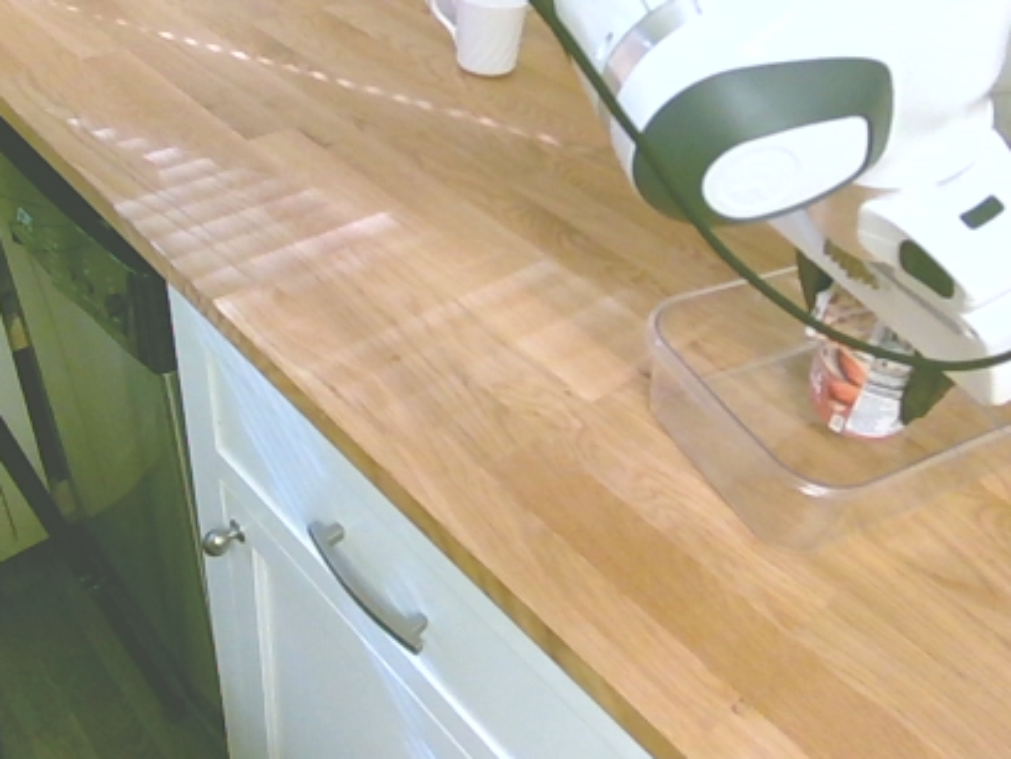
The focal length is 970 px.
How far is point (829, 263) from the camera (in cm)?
56.5
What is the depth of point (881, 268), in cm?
51.8
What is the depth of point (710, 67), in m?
0.382
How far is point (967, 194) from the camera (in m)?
0.449
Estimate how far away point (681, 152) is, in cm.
39.2
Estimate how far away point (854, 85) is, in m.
0.379
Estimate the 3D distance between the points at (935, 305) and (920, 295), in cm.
1.0
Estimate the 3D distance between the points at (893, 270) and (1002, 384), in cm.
7.8
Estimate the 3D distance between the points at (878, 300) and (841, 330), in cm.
10.9
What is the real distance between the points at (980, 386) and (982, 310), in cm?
5.9
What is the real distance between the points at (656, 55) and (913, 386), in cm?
28.8
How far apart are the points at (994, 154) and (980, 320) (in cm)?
7.9
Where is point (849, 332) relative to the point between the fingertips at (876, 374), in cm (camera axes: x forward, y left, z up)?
2.0, 1.0, 2.7
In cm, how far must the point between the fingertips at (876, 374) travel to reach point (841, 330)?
3.6
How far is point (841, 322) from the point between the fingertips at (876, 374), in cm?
4.0
